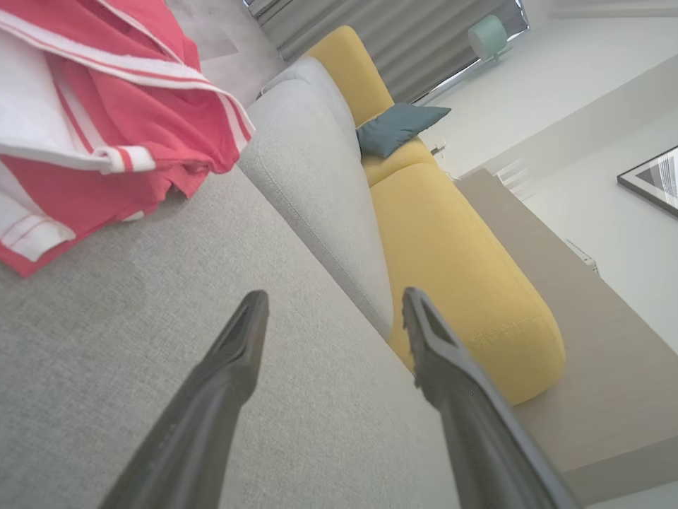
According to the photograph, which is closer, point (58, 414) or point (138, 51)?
point (58, 414)

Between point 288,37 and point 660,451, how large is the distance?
377.4 cm

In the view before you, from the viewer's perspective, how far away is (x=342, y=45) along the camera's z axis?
259.0 cm

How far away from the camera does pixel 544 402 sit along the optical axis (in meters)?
0.874

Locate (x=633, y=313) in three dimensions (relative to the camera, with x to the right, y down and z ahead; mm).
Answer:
(798, 160, 917)

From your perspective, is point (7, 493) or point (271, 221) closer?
point (7, 493)

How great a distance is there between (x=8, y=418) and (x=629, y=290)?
5.337 ft

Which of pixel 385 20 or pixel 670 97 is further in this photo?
pixel 385 20

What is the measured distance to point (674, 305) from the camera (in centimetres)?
110.9

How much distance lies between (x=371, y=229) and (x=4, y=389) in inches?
36.87

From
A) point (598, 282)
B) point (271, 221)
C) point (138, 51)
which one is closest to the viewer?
point (138, 51)

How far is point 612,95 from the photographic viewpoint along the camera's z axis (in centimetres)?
177.3

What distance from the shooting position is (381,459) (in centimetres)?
34.6

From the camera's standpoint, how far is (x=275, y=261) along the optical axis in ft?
1.204

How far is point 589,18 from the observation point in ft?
8.877

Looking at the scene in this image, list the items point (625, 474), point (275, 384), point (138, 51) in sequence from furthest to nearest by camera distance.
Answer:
point (625, 474)
point (275, 384)
point (138, 51)

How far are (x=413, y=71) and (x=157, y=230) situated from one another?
3.821 metres

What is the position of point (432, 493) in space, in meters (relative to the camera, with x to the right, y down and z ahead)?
(0.119, 0.303, 0.419)

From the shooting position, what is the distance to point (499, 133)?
2.093 meters

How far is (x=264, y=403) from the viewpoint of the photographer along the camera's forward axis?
245 mm

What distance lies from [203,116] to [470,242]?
954 millimetres

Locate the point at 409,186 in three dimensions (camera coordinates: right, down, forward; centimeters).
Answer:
(30.4, -29.1, 151.3)

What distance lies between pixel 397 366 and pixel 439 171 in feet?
4.106
